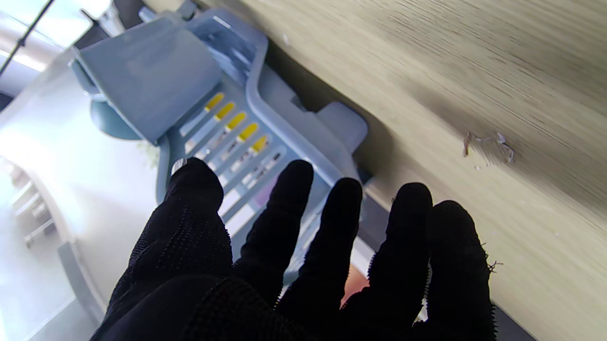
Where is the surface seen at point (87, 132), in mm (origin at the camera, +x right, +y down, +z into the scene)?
(-726, -153, 900)

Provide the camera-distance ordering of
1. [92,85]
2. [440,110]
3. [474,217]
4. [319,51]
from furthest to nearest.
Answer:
[92,85] > [474,217] > [319,51] > [440,110]

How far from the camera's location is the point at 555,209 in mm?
138

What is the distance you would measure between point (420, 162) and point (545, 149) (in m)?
0.12

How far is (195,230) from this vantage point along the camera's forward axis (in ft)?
0.26

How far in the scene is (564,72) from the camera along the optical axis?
0.266 ft

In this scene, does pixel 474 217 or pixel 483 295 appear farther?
pixel 474 217

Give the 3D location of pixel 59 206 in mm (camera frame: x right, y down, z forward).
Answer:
(-786, 103, 856)

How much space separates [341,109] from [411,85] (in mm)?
106

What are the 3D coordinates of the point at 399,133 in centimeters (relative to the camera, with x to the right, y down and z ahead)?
(8.6, -3.5, 21.4)

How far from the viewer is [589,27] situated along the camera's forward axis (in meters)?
0.07

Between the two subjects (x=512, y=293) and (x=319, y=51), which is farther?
(x=512, y=293)

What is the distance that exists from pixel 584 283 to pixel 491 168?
118 mm

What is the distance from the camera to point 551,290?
0.23 metres

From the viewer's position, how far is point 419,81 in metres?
0.14

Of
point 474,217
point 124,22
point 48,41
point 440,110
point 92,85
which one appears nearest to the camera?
point 440,110

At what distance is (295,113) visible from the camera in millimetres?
249

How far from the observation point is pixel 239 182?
240 millimetres

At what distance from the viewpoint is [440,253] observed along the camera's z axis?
0.10 metres

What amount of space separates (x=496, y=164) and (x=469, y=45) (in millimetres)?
80

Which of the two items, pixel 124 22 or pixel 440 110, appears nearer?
pixel 440 110

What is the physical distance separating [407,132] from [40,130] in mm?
1251

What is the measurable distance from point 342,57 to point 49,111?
120.5cm
